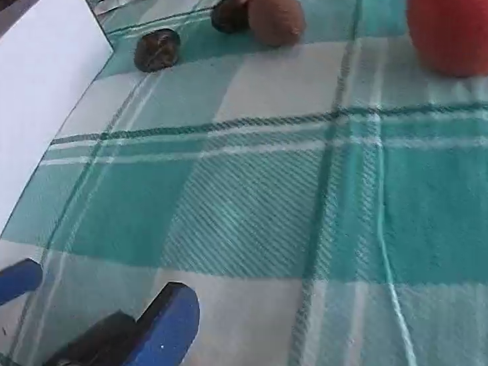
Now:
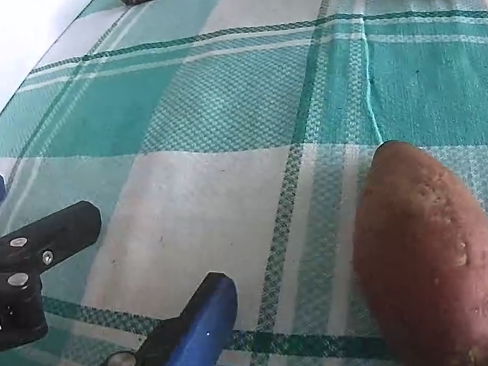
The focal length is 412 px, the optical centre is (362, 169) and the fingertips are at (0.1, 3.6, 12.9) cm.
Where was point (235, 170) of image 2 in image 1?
[249, 300]
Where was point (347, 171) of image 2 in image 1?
[355, 313]
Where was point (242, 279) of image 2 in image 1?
out of view
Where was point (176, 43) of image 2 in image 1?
[190, 131]
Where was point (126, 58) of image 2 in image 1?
[142, 143]
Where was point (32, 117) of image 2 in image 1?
[56, 199]
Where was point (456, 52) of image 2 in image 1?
[474, 161]
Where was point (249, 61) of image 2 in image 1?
[262, 165]
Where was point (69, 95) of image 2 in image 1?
[89, 181]
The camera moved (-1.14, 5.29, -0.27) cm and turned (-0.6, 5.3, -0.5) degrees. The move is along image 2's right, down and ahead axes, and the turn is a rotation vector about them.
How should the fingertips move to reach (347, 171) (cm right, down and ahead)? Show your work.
Match in image 1: (355, 313)
Lens distortion: small
Without the rotation = (355, 313) rotated by (0.6, -5.3, 0.5) degrees = (316, 309)
Shift in y = 309 − 171 = 138 px
Pixels from centre = 309 − 169 = 140 px
Depth = (focal length × move down − pixels from centre × move ahead) / shift = (412 × 5.29 − 140 × (-0.27)) / 138 = (2179.48 − (-37.8)) / 138 = 2217.28 / 138 = 16.1 cm
Right of the camera = (x − centre x) × depth / focal length = (347 − 362) × 16.1 / 412 = -0.6 cm
Down from the camera = (y − centre y) × depth / focal length = (171 − 169) × 16.1 / 412 = 0.1 cm
From the fingertips = (right, down, depth) − fingertips = (-0.6, 0.1, 16.1) − (0.1, 3.6, 12.9) = (-0.7, -3.5, 3.2) cm
Would the fingertips close on that exact spot? no
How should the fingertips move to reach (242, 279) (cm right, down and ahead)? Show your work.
Match in image 1: out of view, so can't triangulate
Estimated depth ≈ 12.8 cm
Right of the camera ≈ -3.9 cm
Down from the camera ≈ 3.6 cm
From the fingertips = (right, down, depth) − fingertips = (-3.9, 3.6, 12.8) − (0.1, 3.6, 12.9) = (-4.0, 0.0, -0.1) cm
Would the fingertips close on that exact spot? maybe
